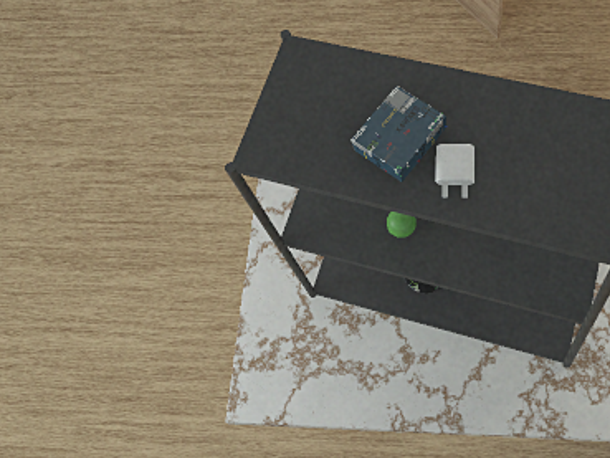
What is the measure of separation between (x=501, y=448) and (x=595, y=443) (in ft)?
0.741

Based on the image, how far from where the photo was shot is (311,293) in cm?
143.8

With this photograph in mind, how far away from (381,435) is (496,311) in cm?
77.9

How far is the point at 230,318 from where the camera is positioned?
2.230m

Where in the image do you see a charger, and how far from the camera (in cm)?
[455, 166], 88.4 cm

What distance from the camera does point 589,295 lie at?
1090 millimetres

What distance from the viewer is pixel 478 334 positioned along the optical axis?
1.368 metres

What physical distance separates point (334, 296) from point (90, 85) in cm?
148.3

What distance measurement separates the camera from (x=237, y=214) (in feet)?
7.659

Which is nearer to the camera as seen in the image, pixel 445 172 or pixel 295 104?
pixel 445 172

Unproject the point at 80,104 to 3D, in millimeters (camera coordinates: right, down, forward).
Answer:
(-706, -393, 2570)

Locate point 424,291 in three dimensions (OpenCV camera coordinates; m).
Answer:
(0.207, 0.109, 1.398)

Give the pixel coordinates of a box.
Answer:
[399,133]

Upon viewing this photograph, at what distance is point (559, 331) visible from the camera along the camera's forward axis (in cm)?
134.3

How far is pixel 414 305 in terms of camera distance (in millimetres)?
1407

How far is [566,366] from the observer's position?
1.322 m

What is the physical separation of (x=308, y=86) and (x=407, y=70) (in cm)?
12.4
